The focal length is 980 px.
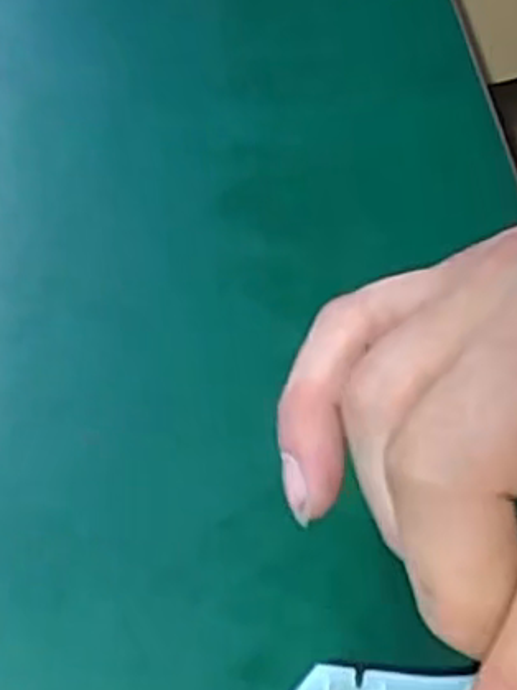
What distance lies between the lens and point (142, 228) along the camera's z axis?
36.4 cm

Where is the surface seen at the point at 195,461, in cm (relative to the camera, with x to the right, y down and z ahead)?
(-2.0, 3.7, 31.6)

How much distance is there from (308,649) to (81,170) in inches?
7.63

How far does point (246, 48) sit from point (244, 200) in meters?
0.085

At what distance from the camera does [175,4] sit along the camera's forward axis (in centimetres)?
42.9

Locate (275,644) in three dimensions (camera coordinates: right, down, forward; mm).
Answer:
(4, 85, 290)

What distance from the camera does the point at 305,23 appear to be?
16.83 inches

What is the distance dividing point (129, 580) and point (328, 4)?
0.273m

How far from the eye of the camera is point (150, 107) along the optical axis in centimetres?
39.3

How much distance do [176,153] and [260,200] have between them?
0.132 ft

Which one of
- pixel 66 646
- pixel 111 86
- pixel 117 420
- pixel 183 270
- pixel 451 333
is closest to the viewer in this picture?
pixel 451 333

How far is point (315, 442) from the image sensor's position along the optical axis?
0.225m

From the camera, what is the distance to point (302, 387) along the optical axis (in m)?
0.227

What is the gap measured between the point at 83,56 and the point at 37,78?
0.023 m

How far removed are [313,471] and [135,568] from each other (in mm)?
98

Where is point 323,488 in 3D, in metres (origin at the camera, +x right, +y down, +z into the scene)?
(0.014, 0.032, 0.224)

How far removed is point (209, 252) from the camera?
36.1 centimetres

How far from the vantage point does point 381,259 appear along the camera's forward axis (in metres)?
0.363

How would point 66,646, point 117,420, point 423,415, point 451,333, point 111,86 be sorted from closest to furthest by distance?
point 423,415 < point 451,333 < point 66,646 < point 117,420 < point 111,86

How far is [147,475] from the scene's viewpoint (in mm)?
314

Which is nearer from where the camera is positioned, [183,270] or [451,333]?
[451,333]

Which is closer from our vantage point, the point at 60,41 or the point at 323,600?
the point at 323,600

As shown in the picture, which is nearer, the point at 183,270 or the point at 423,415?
the point at 423,415
